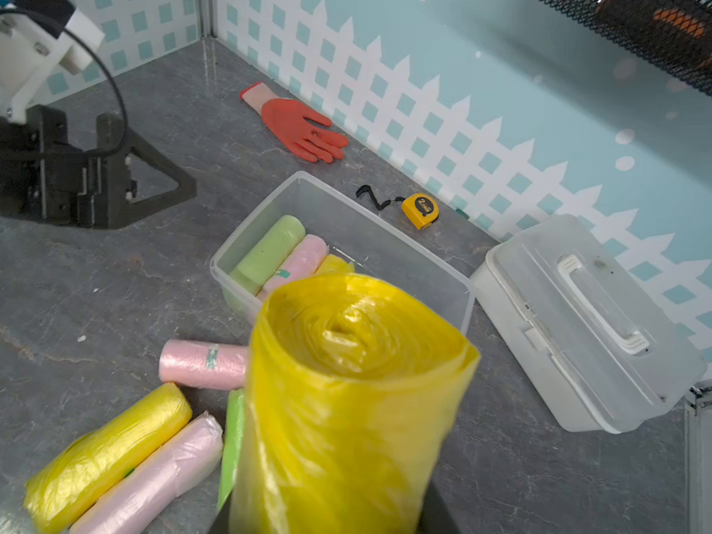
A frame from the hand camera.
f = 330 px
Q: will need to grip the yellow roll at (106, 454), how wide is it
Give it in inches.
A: 2.1in.
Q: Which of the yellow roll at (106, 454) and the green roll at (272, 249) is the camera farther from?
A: The green roll.
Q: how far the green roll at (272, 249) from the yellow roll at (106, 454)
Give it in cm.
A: 27.2cm.
